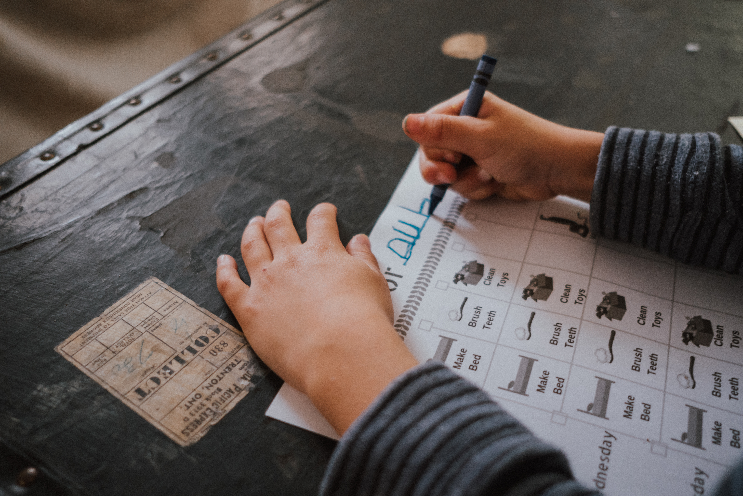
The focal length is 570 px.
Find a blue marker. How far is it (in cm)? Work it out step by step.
Position in the image: (469, 111)
Opposite edges: (432, 214), (490, 56)
Size in the image = √((490 - 432)² + (214 - 56)²) = 168 px
Real size ≈ 8.3 cm
Depth = focal length · real size / size in the image = 570 · 8.3 / 168 = 28.2 cm
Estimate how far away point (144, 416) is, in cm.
21.8
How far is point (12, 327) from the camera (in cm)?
23.9
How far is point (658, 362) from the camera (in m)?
0.236
